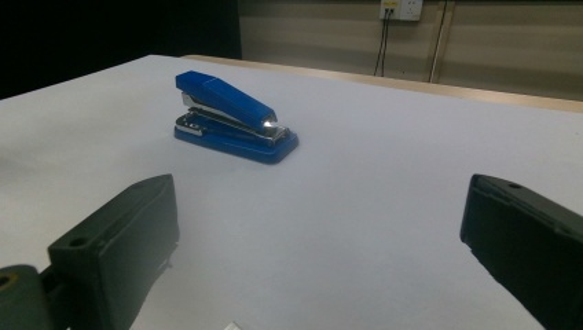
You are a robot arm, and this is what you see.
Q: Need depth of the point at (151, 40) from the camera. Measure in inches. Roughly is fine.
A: 38
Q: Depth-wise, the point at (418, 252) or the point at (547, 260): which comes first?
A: point at (547, 260)
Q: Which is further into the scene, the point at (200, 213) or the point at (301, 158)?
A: point at (301, 158)
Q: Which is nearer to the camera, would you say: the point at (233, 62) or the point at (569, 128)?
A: point at (569, 128)
